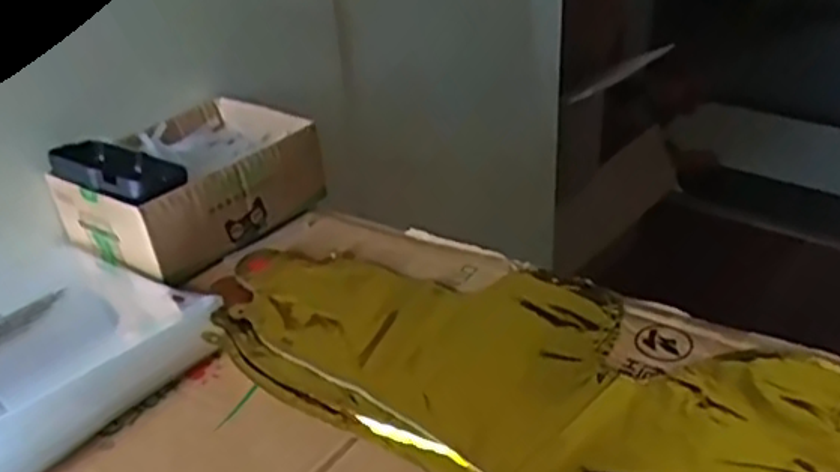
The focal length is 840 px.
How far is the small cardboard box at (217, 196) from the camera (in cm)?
69.5
